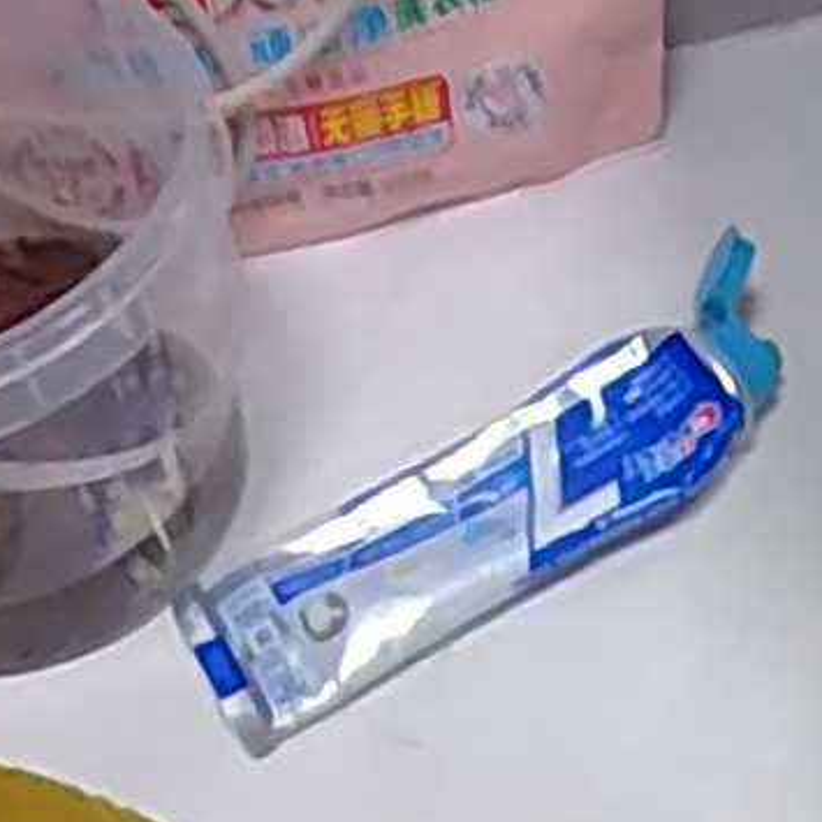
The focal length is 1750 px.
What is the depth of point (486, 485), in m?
0.49
